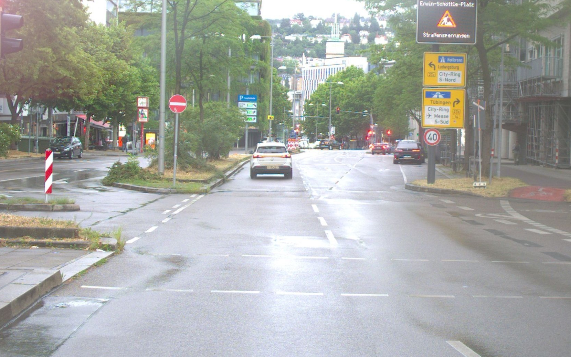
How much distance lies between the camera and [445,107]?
41682 mm

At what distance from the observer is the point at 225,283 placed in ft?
43.9

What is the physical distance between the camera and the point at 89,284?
13.0 meters

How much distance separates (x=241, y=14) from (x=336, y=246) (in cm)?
3105

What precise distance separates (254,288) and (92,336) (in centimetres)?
338

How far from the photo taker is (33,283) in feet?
38.0

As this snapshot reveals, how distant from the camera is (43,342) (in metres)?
9.49

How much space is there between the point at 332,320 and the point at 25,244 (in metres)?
7.13

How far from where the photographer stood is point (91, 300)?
11.7 metres

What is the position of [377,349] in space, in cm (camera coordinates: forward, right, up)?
(927, 72, -134)

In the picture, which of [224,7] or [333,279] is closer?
[333,279]

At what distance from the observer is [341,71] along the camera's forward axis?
41836 mm

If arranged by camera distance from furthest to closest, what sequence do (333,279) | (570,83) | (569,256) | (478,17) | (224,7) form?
(570,83), (224,7), (478,17), (569,256), (333,279)

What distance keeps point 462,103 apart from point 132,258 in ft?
88.9

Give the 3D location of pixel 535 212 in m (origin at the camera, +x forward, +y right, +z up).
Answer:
(30.07, 6.37, -0.87)

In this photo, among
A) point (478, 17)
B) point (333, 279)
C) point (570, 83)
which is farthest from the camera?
point (570, 83)

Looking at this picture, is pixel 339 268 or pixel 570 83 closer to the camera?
pixel 339 268

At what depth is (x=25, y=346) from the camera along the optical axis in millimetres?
9152

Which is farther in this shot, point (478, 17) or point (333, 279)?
point (478, 17)

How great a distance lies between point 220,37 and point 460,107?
19151 mm

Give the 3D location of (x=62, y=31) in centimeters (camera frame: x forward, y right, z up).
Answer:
(7164, -1357, 886)

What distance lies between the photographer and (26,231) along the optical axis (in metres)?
17.0

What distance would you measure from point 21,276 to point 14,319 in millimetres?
2082
